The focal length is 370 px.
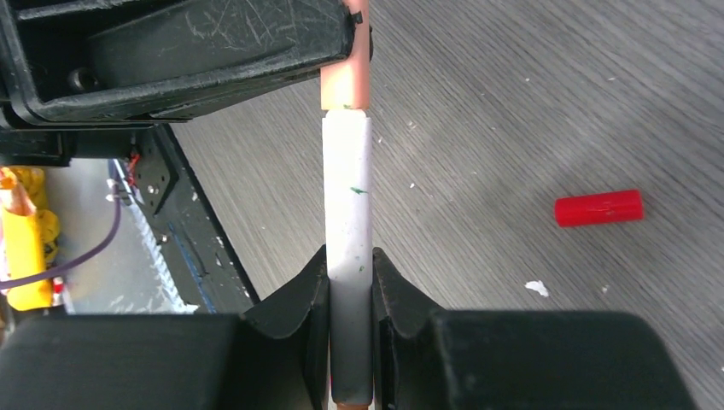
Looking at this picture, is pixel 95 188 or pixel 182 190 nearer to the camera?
pixel 182 190

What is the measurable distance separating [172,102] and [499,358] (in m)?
0.10

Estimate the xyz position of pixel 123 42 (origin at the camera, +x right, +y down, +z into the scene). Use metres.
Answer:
(-0.062, -0.044, 0.096)

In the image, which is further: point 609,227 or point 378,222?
point 378,222

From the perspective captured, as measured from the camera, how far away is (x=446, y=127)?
195 millimetres

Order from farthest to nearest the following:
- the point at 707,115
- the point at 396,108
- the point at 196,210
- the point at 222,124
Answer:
the point at 196,210 → the point at 222,124 → the point at 396,108 → the point at 707,115

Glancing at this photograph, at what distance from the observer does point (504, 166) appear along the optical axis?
0.587 ft

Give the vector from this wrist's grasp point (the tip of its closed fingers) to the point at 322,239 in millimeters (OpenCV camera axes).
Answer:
(-22, 3, 109)

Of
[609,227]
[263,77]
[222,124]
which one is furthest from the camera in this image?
[222,124]

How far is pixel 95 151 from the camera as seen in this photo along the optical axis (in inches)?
14.93

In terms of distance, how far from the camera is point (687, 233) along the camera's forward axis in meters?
0.14

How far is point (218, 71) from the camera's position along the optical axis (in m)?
0.09

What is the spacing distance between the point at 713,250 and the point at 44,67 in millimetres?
220

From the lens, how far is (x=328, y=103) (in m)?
0.09

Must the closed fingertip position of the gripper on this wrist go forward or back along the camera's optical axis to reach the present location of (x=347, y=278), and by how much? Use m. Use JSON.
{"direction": "back", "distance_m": 0.049}

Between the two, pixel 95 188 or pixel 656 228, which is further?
pixel 95 188

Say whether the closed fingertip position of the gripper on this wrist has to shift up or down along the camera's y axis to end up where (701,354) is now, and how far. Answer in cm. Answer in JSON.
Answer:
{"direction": "down", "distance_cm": 3.8}

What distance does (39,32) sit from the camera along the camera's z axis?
0.09 metres

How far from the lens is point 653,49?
141 millimetres

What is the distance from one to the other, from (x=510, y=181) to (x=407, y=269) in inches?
3.05

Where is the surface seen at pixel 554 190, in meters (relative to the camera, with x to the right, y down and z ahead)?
(0.089, -0.008, 0.166)

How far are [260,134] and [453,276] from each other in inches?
7.23

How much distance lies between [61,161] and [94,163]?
0.633 ft

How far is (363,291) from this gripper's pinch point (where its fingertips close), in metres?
0.05

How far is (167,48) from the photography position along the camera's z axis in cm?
9.4

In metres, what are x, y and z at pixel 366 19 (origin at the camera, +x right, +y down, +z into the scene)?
(0.002, -0.046, 0.088)
